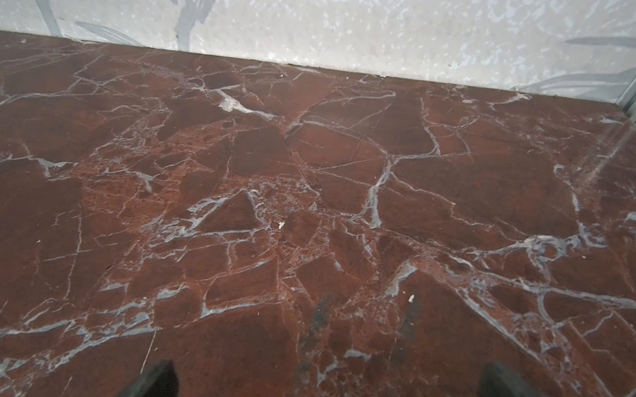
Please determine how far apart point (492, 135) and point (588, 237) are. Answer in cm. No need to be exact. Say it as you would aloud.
twelve centimetres

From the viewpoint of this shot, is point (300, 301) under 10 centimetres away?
no

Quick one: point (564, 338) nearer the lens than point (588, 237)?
yes

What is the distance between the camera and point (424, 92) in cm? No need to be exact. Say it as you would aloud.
thirty-six centimetres

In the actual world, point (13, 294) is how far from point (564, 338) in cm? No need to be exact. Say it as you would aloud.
thirty-four centimetres

